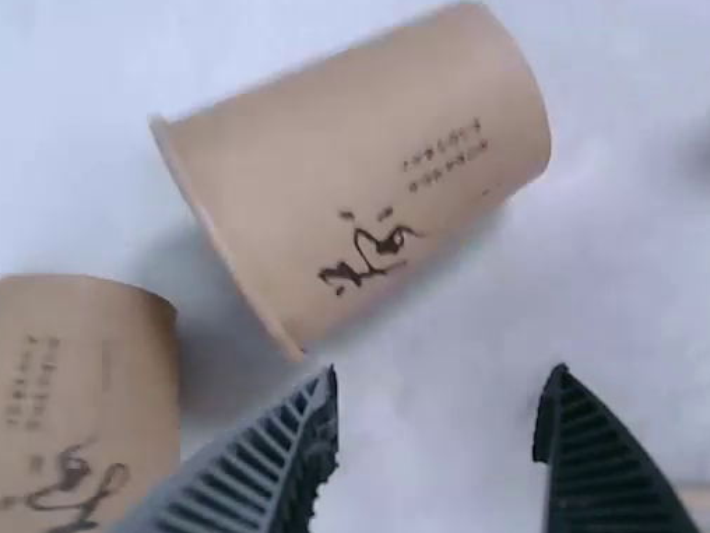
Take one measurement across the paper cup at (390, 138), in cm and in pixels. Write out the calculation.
Real size: about 8.0 cm
Opposite edges: (214, 246), (523, 58)
Size in the image = sqrt((523 - 214)^2 + (246 - 58)^2) = 362 px
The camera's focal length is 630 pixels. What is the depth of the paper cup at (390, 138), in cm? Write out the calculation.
Distance = focal length * real size / size in the image = 630 * 8.0 / 362 = 13.9 cm
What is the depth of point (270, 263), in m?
0.131
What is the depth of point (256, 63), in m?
0.216
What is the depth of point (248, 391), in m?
0.193
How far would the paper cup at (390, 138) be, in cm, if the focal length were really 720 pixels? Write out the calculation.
Distance = focal length * real size / size in the image = 720 * 8.0 / 362 = 15.9 cm
